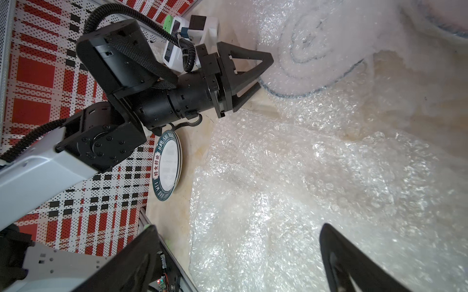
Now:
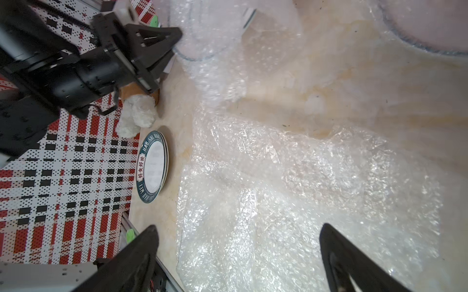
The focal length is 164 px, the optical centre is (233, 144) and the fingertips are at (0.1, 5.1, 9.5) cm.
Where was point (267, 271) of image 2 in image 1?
[281, 280]
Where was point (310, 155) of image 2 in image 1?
[335, 158]
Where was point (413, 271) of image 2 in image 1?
out of view
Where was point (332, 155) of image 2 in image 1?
[361, 159]
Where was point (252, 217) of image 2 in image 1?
[264, 221]
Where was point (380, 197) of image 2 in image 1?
[417, 209]
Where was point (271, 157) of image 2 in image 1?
[291, 158]
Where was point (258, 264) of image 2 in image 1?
[272, 272]
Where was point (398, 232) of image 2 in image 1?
[443, 257]
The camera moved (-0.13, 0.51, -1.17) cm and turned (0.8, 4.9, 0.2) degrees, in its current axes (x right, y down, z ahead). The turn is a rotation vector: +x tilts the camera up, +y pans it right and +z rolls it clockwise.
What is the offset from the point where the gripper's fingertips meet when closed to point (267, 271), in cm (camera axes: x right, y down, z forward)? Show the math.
Match in image 1: (281, 280)
Lens distortion: small
Corrected for the turn = (281, 280) rotated by (-0.8, -4.9, -0.2) degrees = (267, 281)
Disparity in y = 281 - 271 = 10 px
Pixels from centre = 281 - 144 = 137 px
Depth = (focal length · move down - pixels from centre · move ahead) / disparity = (164 · 0.51 - 137 · (-1.17)) / 10 = (83.64 - (-160.29)) / 10 = 243.93 / 10 = 24.4 cm
Right of the camera ≈ 5.0 cm
Down from the camera ≈ 17.6 cm
Offset = (right, down, depth) - fingertips = (5.0, 17.6, 24.4) - (0.1, 5.1, 9.5) = (4.9, 12.5, 14.9) cm
Between the fingers? no
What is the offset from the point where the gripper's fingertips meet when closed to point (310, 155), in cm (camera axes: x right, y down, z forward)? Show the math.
Match in image 1: (335, 158)
Lens distortion: small
Corrected for the turn = (335, 158) rotated by (-0.8, -4.9, -0.2) degrees = (317, 159)
Disparity in x = 317 - 310 = 7 px, too small to triangulate
Depth by eye ≈ 21.5 cm
Right of the camera = (x - centre x) · depth / focal length = (310 - 233) · 21.5 / 164 = 10.1 cm
Down from the camera = (y - centre y) · depth / focal length = (155 - 144) · 21.5 / 164 = 1.4 cm
Offset = (right, down, depth) - fingertips = (10.1, 1.4, 21.5) - (0.1, 5.1, 9.5) = (10.0, -3.7, 12.0) cm
Between the fingers? no
